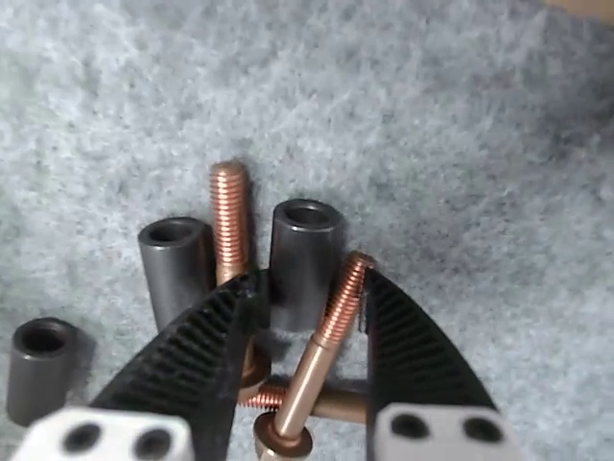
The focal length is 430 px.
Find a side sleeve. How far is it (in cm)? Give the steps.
Position in the image: (176, 264)
Edges: (145, 278), (215, 263)
Apparent span = √((215 - 145)² + (278 - 263)²) = 72 px
Real span ≈ 1.9 cm
Depth = focal length · real span / apparent span = 430 · 1.9 / 72 = 11.3 cm
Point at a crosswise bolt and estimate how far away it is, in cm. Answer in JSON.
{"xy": [288, 396], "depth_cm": 13.6}
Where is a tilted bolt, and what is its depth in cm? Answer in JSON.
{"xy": [331, 323], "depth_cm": 12.6}
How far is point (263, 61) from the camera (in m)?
0.103
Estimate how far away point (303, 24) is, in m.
0.099
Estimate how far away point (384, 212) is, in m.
0.119
